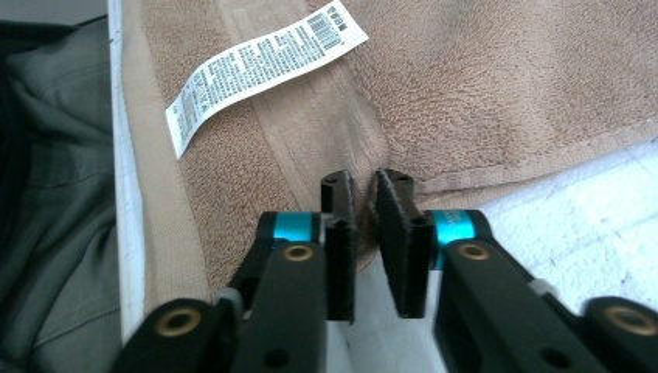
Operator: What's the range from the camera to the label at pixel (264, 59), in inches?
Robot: 6.5
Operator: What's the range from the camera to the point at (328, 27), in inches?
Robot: 6.8
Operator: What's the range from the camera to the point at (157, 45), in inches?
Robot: 7.4
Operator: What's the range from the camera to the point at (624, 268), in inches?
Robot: 4.2
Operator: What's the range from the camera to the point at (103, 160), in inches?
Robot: 10.4
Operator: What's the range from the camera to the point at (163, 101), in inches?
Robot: 6.7
